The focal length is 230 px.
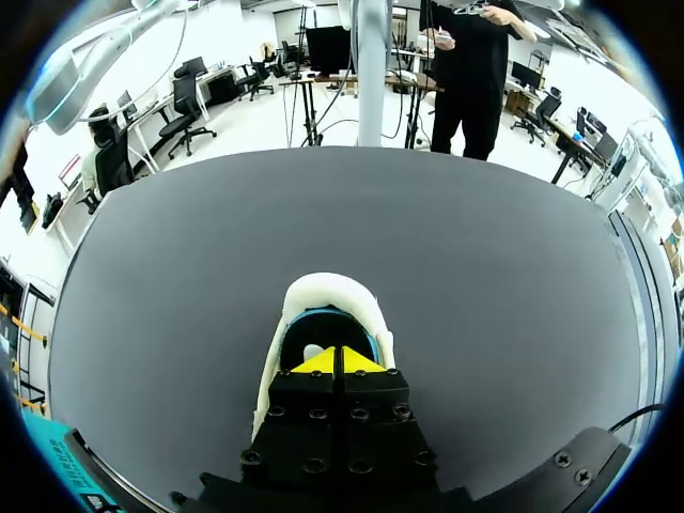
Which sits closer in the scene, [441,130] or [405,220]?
[405,220]

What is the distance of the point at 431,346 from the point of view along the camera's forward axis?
0.194 metres

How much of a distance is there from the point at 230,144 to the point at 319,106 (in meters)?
1.193

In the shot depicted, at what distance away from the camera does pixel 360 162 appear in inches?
13.68

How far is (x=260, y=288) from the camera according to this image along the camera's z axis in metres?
0.235

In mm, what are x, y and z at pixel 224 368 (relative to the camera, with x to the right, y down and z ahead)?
(-116, 107, 188)

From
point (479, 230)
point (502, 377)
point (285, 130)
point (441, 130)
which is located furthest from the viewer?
point (285, 130)

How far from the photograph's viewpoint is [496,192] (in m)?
0.310

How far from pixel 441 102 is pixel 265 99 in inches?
126.13

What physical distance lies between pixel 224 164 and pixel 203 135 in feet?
9.626

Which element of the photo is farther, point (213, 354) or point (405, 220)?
point (405, 220)

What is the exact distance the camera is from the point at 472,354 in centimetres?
18.5

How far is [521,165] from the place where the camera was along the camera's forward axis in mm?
1723

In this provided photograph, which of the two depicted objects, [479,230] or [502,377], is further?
[479,230]

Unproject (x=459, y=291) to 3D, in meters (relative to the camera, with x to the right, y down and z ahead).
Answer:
(0.131, 0.032, 0.222)

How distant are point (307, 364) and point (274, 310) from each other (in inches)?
5.49

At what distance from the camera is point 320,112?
2201 millimetres

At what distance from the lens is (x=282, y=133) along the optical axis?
6.594 feet

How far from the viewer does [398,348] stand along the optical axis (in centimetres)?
19.6

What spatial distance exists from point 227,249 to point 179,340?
0.131 metres

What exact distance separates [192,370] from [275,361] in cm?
15.3

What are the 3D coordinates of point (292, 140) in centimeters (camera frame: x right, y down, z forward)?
(-44.7, -114.2, 186.9)

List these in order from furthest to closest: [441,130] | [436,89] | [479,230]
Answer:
[441,130] > [436,89] > [479,230]
